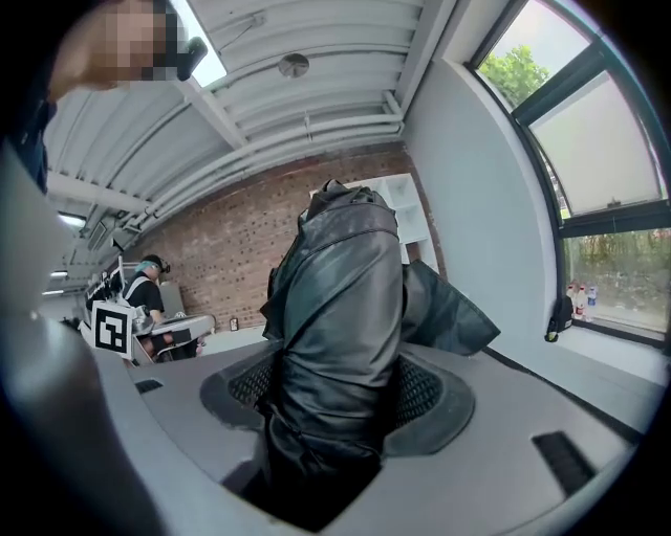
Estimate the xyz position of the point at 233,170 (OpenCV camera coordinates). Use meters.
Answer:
(-1.126, -1.065, 1.425)

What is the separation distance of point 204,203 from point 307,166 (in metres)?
1.468

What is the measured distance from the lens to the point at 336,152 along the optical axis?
1673mm

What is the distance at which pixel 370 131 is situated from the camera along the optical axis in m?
1.373

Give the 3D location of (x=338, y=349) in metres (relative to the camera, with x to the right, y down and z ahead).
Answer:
(0.002, 0.044, 0.079)

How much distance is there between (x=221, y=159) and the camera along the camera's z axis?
1.251m

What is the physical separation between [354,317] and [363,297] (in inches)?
0.46

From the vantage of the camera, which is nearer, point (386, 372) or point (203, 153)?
point (386, 372)

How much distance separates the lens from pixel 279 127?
1447 mm

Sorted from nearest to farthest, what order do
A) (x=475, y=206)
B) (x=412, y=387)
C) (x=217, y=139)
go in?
1. (x=412, y=387)
2. (x=475, y=206)
3. (x=217, y=139)

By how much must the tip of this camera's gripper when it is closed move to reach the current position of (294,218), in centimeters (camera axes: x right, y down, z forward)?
(-44.6, -58.3, 158.5)

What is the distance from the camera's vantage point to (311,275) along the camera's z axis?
0.092 m

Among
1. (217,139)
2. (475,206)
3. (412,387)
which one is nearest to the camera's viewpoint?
(412,387)

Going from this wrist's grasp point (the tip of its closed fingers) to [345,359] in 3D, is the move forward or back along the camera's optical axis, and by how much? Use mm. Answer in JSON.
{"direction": "back", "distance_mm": 30}

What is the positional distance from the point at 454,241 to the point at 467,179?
2.016 feet

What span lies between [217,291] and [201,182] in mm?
1341

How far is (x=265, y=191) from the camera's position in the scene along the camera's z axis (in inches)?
66.59

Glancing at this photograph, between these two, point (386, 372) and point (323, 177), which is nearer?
point (386, 372)

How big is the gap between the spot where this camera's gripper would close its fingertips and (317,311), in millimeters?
36

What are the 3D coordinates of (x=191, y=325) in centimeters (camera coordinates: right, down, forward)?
(-21.2, 8.7, 17.8)

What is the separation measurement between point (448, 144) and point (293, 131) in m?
1.432

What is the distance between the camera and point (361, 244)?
92mm

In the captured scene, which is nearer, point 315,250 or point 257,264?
point 315,250

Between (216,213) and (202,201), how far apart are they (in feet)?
1.135

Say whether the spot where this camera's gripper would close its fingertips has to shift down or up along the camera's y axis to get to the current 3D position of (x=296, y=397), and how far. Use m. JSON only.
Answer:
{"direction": "down", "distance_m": 0.024}

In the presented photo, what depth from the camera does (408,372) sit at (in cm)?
7.5

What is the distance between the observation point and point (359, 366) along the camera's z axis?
0.246ft
